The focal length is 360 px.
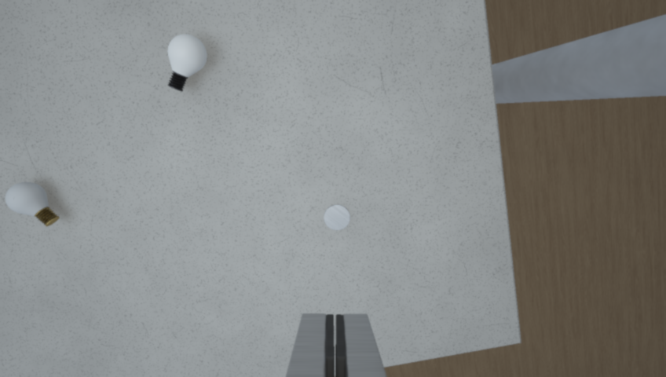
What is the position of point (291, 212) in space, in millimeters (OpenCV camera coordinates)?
(-36, 21, 312)

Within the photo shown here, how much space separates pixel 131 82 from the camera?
0.948 feet

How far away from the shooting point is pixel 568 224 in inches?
49.03

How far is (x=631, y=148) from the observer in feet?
3.906

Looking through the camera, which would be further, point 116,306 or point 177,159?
point 116,306

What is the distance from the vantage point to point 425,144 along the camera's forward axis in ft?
0.984

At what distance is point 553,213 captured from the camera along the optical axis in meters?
1.237

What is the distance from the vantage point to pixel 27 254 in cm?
32.0

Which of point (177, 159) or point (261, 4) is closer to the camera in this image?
point (261, 4)

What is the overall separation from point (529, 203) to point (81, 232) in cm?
127.9

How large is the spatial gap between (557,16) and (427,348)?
118.5 centimetres

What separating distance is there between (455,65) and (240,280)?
0.259 metres

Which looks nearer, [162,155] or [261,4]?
[261,4]

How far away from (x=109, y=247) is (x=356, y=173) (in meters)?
0.228

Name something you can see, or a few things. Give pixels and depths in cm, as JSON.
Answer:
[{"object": "bulb", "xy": [185, 59], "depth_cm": 26.1}, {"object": "coin", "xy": [337, 217], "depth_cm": 31.1}]

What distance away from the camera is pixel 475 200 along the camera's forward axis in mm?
310

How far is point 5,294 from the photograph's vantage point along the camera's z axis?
328 millimetres

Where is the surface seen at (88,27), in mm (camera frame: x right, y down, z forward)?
(-191, -126, 280)
